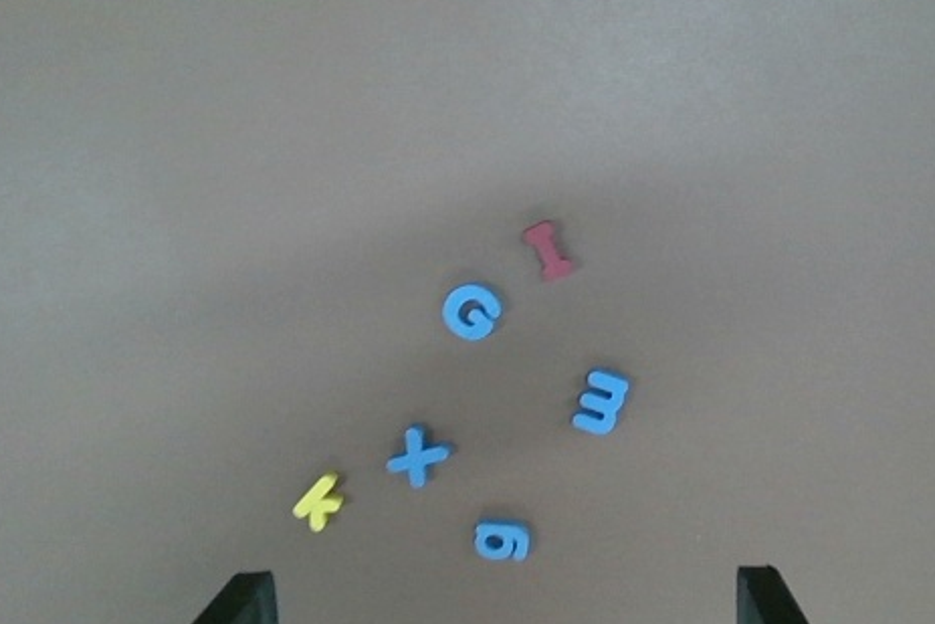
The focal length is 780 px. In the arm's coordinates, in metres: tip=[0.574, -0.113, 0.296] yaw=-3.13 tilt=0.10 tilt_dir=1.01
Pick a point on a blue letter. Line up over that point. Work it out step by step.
Blue letter: at (471, 307)
Where the gripper would land: (564, 296)
Offset right in the image: about -0.054 m
Offset up in the image: about -0.006 m
Image right, in the arm's axes = (cos(yaw), sin(yaw)) = (cos(-3.13), sin(-3.13)) = (-1.000, -0.012)
Image up, in the arm's axes = (-sin(yaw), cos(yaw)) = (0.012, -1.000)
Move = offset right * image right + offset up * image up = -0.054 * (-1.000, -0.012) + (-0.006) * (0.012, -1.000) = (0.054, 0.007) m
New position = tip + move = (0.574, -0.113) + (0.054, 0.007) = (0.628, -0.106) m
Distance to move = sqrt(0.054^2 + 0.007^2) = 0.054 m
Lined up before moving (within 0.02 m)? 0.054 >= 0.02, so no
